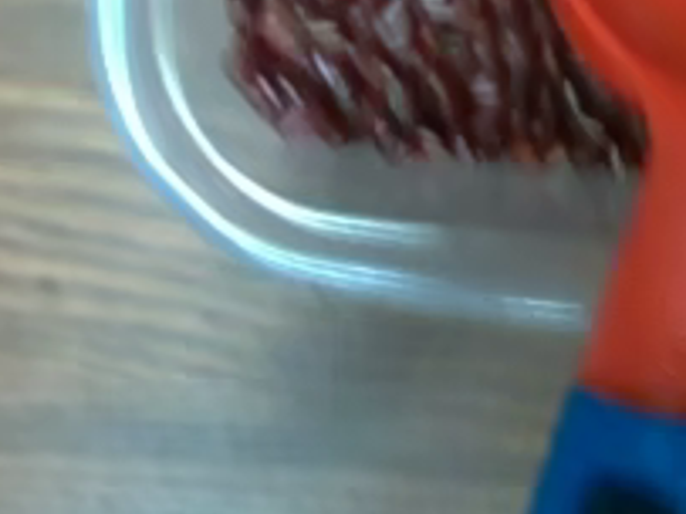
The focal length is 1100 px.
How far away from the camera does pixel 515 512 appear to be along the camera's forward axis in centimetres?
24.4

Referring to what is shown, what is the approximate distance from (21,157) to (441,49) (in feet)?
0.336

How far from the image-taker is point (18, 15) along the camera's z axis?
232 mm

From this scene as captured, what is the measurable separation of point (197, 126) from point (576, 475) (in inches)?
4.64

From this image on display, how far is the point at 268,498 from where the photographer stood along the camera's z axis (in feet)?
0.827

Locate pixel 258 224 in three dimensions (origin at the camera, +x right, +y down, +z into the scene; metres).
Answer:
(-0.018, -0.007, 0.236)

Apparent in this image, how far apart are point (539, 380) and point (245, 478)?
0.069 metres

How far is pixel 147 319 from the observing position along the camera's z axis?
24.6cm

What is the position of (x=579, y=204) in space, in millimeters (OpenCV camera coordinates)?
(47, -11, 225)

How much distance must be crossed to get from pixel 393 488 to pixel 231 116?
0.088 metres

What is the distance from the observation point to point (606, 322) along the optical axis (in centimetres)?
15.0

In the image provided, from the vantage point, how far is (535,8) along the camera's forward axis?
0.190m

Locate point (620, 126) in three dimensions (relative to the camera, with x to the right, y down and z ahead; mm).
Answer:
(48, -23, 193)

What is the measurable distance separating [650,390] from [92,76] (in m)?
0.139

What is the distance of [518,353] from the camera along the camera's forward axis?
235mm

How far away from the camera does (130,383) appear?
0.250 metres

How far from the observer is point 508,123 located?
7.71 inches

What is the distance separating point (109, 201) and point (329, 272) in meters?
0.051
